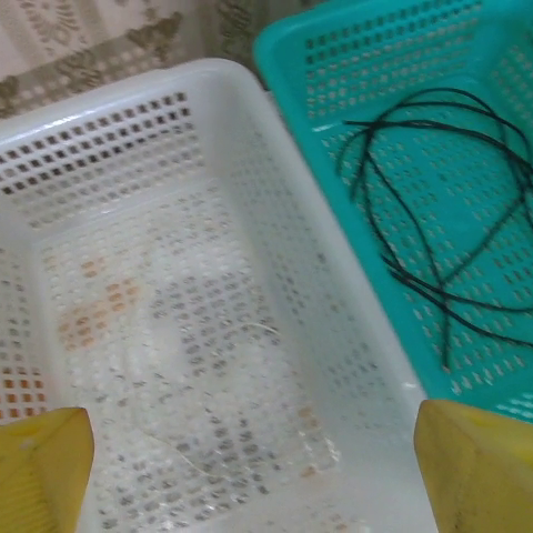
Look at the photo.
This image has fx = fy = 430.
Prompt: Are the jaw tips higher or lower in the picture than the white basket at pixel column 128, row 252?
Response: Lower.

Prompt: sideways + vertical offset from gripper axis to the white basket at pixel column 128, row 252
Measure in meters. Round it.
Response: Left by 0.11 meters, down by 0.08 meters.

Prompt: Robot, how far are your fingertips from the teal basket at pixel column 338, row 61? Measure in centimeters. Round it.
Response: Approximately 36 centimeters.

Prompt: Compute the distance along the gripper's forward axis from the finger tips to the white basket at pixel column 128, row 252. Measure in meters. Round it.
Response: Approximately 0.28 meters.

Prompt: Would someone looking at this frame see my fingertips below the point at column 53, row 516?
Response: No.

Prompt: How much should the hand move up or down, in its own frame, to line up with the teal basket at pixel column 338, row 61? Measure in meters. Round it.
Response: Up by 0.07 meters.

